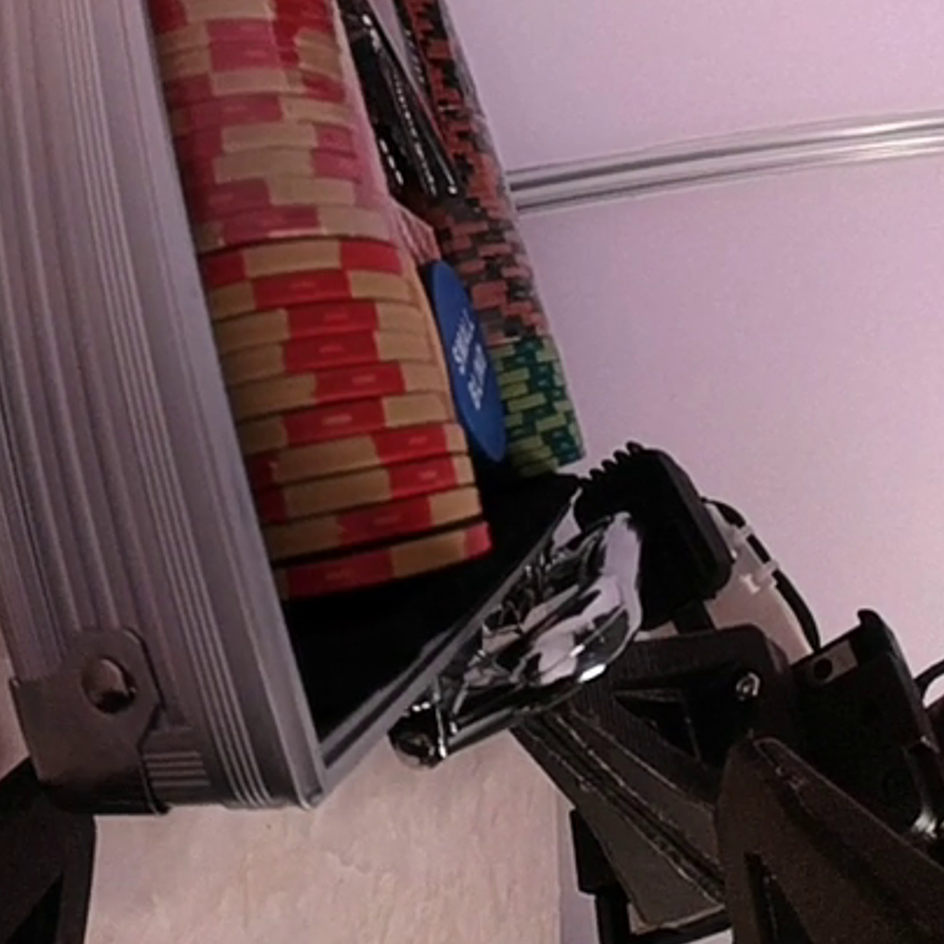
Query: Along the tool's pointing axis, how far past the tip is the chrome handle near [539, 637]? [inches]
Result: The forward distance from the fingertips along the gripper's axis to the chrome handle near [539, 637] is 1.2 inches.
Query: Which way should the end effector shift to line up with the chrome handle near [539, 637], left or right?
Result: To center on the chrome handle near [539, 637], the arm must translate right.
